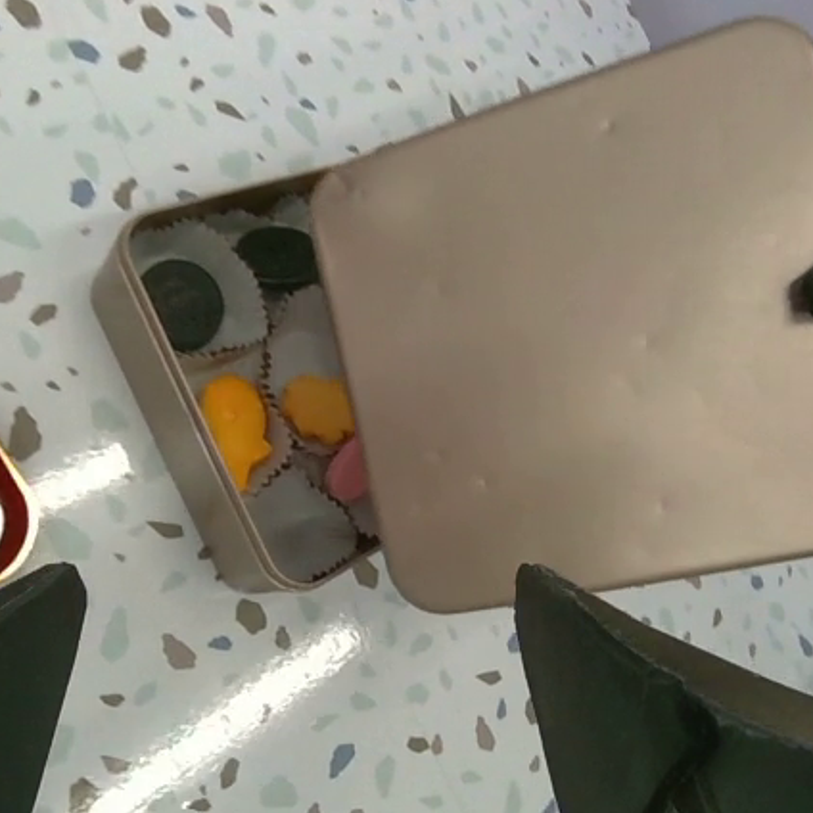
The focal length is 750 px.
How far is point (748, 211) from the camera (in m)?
0.24
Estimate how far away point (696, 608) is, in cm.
53.8
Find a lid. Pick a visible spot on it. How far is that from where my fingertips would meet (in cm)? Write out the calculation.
Where the fingertips would meet: pixel (294, 578), depth ≈ 14.8 cm
Lid: pixel (599, 399), depth ≈ 26.2 cm
Forward = object depth - fingertip depth = 26.2 - 14.8 = 11.4 cm
Right of the fingertips ≈ 10.1 cm
Down from the fingertips ≈ -4.4 cm
Total distance = √(forward² + right² + down²) = √(11.4² + 10.1² + (-4.4)²) = 15.9 cm
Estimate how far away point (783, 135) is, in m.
0.24
